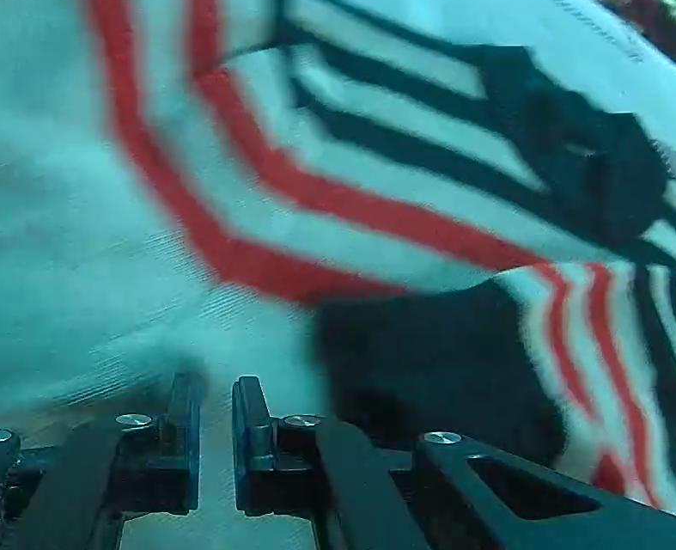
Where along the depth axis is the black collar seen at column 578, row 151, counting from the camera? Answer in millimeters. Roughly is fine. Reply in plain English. 320 mm from the camera.
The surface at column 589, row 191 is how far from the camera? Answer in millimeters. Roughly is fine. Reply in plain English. I'd say 310 mm.
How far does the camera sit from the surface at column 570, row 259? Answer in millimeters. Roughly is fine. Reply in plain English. Somewhere near 278 mm.
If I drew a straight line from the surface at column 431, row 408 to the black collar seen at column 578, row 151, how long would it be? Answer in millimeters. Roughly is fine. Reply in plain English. Looks like 194 mm.
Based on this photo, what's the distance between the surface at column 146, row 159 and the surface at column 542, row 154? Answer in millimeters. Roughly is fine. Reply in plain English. About 199 mm apart.
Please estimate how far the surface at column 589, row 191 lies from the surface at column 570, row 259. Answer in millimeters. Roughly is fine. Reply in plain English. I get 53 mm.
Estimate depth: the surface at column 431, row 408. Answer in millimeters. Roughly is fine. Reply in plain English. Around 190 mm.
